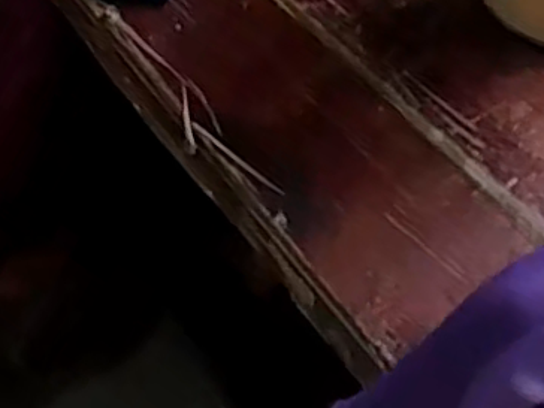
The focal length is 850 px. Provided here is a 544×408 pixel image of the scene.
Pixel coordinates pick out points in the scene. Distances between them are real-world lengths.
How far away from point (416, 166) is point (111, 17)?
25.5 centimetres

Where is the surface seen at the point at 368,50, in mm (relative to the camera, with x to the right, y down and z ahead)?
(69, -110, 605)

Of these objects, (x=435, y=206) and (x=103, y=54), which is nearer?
(x=435, y=206)

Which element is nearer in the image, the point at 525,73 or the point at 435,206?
the point at 435,206

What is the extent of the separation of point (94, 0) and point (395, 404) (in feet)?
1.495

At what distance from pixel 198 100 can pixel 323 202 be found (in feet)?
0.376

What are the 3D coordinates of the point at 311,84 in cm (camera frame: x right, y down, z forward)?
(2.7, -8.2, 57.6)

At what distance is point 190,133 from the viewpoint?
1.844ft

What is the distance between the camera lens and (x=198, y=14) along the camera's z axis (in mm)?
628

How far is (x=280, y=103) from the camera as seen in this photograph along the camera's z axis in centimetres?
56.4

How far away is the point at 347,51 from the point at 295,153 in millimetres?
103

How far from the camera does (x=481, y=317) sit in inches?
9.68

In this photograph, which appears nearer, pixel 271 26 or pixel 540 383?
pixel 540 383

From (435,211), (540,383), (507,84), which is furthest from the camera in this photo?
(507,84)

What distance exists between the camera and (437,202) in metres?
0.529

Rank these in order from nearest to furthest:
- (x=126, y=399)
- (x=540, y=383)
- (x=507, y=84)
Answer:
(x=540, y=383)
(x=507, y=84)
(x=126, y=399)

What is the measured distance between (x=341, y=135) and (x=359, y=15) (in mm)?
120

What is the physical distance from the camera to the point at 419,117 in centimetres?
56.5

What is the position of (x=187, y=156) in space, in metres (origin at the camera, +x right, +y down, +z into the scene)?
(-0.058, -0.033, 0.576)

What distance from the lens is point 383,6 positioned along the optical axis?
63.1 cm

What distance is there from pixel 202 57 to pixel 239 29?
4.2 cm

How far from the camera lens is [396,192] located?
533mm

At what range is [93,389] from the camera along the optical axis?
124.7 cm
